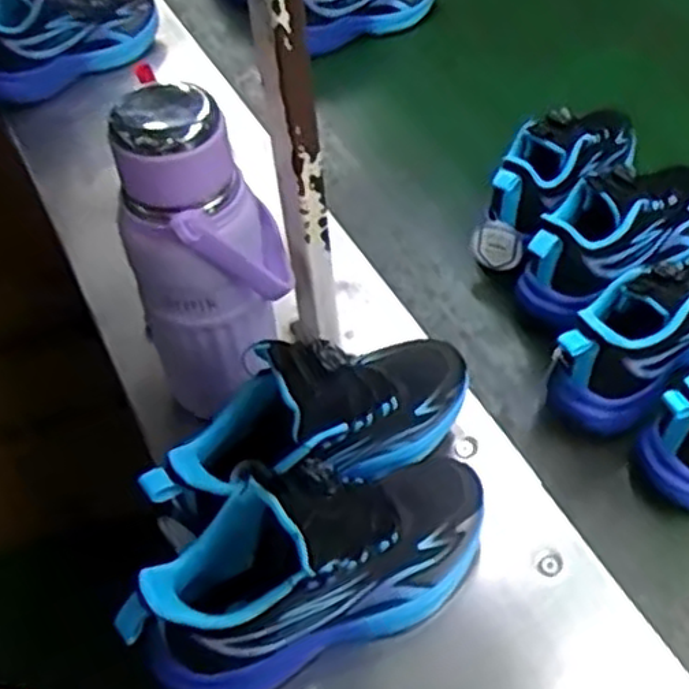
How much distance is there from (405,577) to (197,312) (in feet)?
0.724

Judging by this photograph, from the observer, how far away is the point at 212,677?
0.519 m

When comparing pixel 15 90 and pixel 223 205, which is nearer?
pixel 223 205

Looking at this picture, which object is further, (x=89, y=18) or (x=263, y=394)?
(x=89, y=18)

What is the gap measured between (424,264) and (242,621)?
0.453 meters

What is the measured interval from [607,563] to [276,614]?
0.832 ft

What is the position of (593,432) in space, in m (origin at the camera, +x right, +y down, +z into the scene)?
(0.194, 0.068, 0.647)

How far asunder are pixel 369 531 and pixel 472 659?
0.605 m

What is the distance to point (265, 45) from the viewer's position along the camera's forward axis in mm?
482

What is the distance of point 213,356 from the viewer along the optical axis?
0.621 meters

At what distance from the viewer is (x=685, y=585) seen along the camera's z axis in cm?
58.2

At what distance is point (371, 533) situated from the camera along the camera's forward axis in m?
0.516

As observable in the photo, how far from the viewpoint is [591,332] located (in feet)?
1.962

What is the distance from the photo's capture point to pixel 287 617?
496 millimetres

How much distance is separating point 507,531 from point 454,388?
1.638 ft

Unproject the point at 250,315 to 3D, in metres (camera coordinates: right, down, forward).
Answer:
(-0.065, -0.022, 0.611)

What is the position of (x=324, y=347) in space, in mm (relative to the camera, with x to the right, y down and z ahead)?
(-12, 2, 531)

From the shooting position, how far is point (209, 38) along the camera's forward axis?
44.00 inches

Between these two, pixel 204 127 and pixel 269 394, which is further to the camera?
pixel 269 394

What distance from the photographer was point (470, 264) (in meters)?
0.817

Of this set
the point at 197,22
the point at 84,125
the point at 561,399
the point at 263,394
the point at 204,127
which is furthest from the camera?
the point at 197,22

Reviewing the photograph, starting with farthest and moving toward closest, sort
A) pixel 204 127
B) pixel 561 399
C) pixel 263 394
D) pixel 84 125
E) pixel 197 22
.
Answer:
1. pixel 197 22
2. pixel 84 125
3. pixel 561 399
4. pixel 263 394
5. pixel 204 127

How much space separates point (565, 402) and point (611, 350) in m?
0.053
